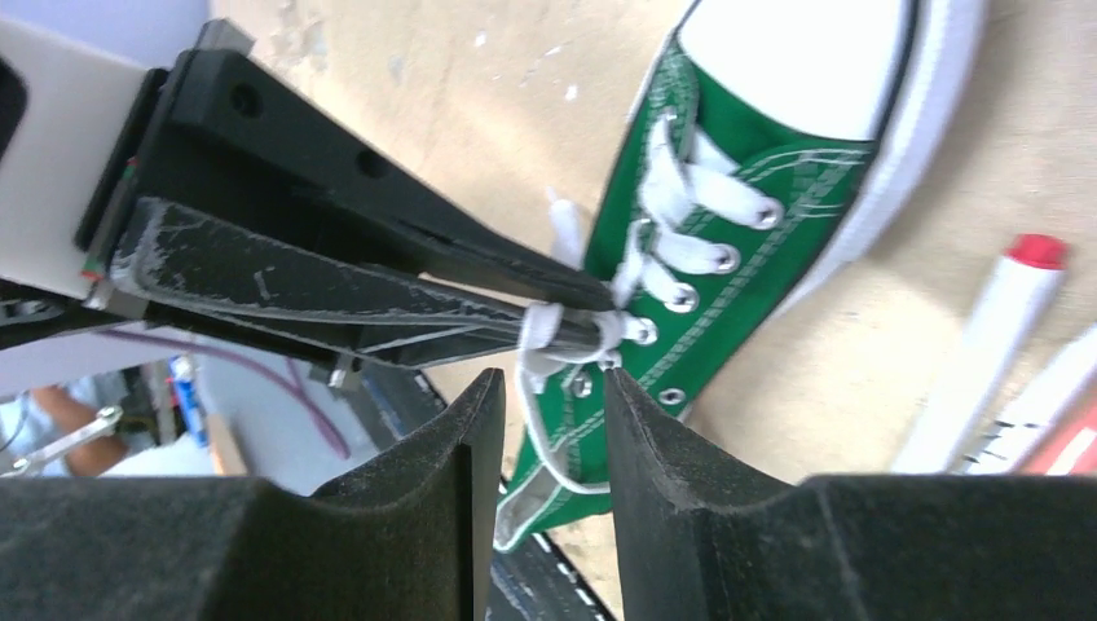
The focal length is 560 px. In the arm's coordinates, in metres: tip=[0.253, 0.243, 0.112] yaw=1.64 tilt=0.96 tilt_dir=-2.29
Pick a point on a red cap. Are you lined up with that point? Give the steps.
Red cap: pixel (1038, 251)
Going straight down, the gripper lands at: (650, 341)
Error right in the image ≈ 0.086 m
Error up in the image ≈ 0.032 m
Image right, in the arm's axes = (cos(yaw), sin(yaw)) = (cos(1.64), sin(1.64)) = (-0.069, 0.998)
Image up, in the arm's axes = (-sin(yaw), cos(yaw)) = (-0.998, -0.069)
Move = error right * image right + error up * image up = 0.086 * (-0.069, 0.998) + 0.032 * (-0.998, -0.069) = (-0.038, 0.084) m
New position = tip + move = (0.253, 0.243) + (-0.038, 0.084) = (0.215, 0.327) m
Length of the move = sqrt((-0.038)^2 + 0.084^2) = 0.092 m
Lined up (within 0.02 m)? 0.092 >= 0.02, so no
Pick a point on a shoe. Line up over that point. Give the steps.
Shoe: pixel (801, 91)
Going straight down, the gripper lands at: (650, 341)
Error right in the image ≈ 0.035 m
Error up in the image ≈ 0.073 m
Image right, in the arm's axes = (cos(yaw), sin(yaw)) = (cos(1.64), sin(1.64)) = (-0.069, 0.998)
Image up, in the arm's axes = (-sin(yaw), cos(yaw)) = (-0.998, -0.069)
Move = error right * image right + error up * image up = 0.035 * (-0.069, 0.998) + 0.073 * (-0.998, -0.069) = (-0.075, 0.030) m
New position = tip + move = (0.253, 0.243) + (-0.075, 0.030) = (0.178, 0.273) m
Length of the move = sqrt((-0.075)^2 + 0.030^2) = 0.081 m
Lined up already (within 0.02 m)? 0.081 >= 0.02, so no
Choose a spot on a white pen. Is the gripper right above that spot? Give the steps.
White pen: pixel (1030, 417)
Going straight down, the gripper lands at: (650, 341)
Error right in the image ≈ 0.093 m
Error up in the image ≈ -0.013 m
Image right, in the arm's axes = (cos(yaw), sin(yaw)) = (cos(1.64), sin(1.64)) = (-0.069, 0.998)
Image up, in the arm's axes = (-sin(yaw), cos(yaw)) = (-0.998, -0.069)
Move = error right * image right + error up * image up = 0.093 * (-0.069, 0.998) + (-0.013) * (-0.998, -0.069) = (0.007, 0.094) m
New position = tip + move = (0.253, 0.243) + (0.007, 0.094) = (0.260, 0.337) m
Length of the move = sqrt(0.007^2 + 0.094^2) = 0.094 m
Lined up (within 0.02 m)? 0.094 >= 0.02, so no
